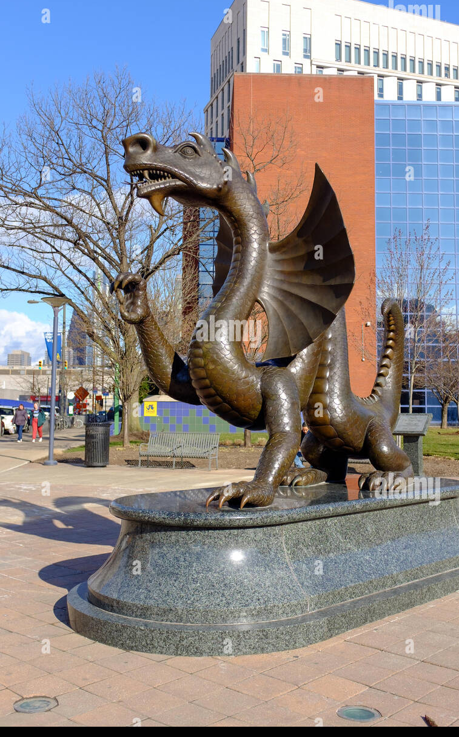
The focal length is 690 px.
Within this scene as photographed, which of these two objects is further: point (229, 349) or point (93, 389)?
point (93, 389)

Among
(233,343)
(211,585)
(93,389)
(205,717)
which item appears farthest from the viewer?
(93,389)

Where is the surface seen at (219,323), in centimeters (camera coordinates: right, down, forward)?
(-8, -33, 505)

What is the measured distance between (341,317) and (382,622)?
2535 mm

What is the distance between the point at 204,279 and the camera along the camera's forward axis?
124ft

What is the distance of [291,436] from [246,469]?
10.8 metres

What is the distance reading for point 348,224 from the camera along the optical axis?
36.4m

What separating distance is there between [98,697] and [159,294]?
1883cm

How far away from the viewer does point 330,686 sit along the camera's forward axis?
12.0 ft

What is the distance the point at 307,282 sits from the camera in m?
5.51

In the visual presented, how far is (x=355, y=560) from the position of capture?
5.01 metres

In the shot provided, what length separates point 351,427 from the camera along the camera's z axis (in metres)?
5.79

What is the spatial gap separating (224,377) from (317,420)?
3.68 ft

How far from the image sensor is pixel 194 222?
20618 mm

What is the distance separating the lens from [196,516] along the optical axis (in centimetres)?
437

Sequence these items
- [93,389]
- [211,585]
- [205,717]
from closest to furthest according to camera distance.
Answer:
[205,717] < [211,585] < [93,389]

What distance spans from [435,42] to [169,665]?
70.1 m

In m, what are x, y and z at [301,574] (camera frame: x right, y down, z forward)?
(0.47, 1.36, 4.56)

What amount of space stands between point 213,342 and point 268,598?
5.85 ft

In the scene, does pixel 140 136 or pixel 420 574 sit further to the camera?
pixel 420 574

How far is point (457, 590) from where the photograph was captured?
19.0 feet

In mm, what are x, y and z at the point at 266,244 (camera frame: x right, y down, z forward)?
(292, -979, 5454)

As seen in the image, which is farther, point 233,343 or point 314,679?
point 233,343
